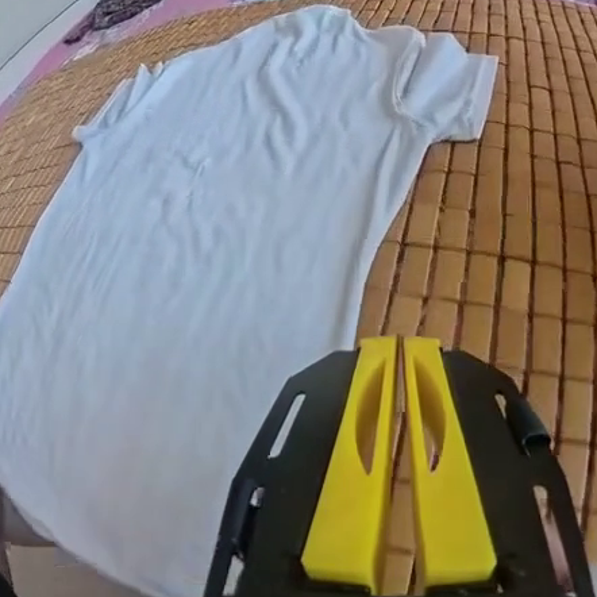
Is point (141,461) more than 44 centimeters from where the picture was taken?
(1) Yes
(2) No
2
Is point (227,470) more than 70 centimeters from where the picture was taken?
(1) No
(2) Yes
1
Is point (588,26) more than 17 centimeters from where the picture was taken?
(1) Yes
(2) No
1
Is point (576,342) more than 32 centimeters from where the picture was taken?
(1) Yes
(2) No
2
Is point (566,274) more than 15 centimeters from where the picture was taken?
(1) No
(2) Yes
2
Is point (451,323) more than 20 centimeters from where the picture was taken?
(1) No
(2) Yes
2
